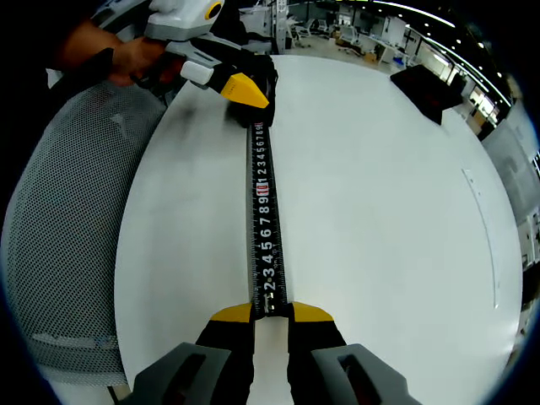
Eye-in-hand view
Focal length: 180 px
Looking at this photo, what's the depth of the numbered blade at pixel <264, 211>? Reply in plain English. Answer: About 5.5 inches from the camera.
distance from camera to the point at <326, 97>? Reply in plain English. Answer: 9.5 inches.
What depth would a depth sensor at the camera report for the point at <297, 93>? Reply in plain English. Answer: About 9.6 inches from the camera.
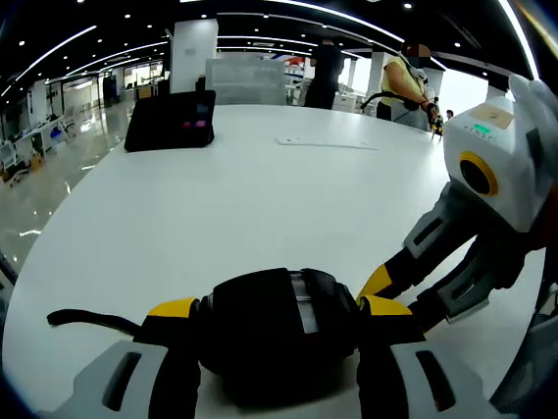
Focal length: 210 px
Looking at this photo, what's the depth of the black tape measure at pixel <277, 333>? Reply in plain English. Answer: About 2.8 inches from the camera.
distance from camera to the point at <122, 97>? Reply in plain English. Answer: 143.9 inches.
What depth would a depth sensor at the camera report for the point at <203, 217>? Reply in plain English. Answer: About 9.9 inches from the camera.
